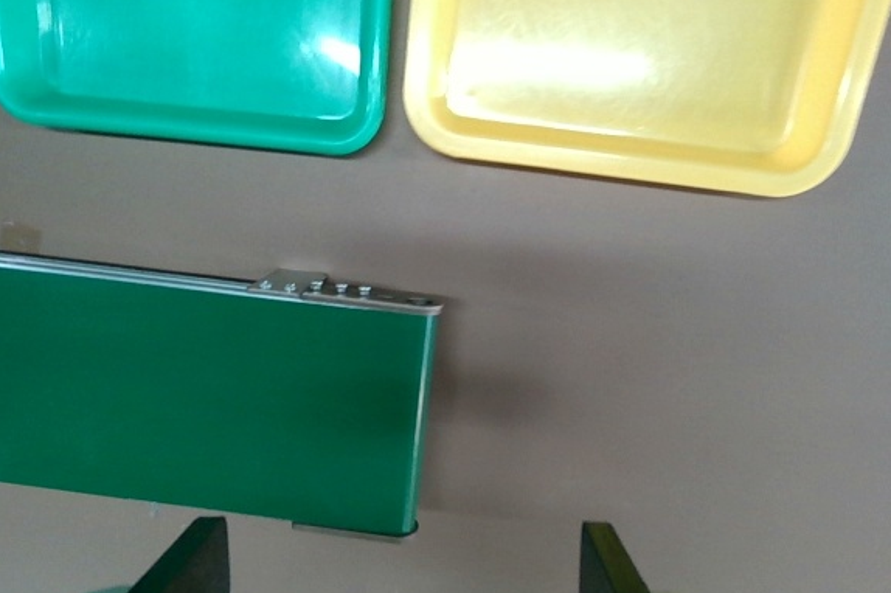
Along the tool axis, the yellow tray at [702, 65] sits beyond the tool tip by 0.226m.
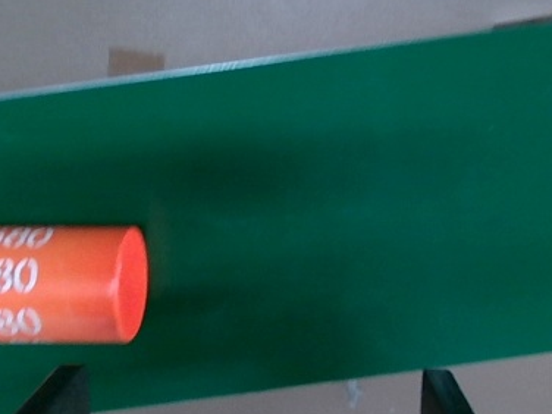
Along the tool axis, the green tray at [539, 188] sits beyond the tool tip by 0.086m.
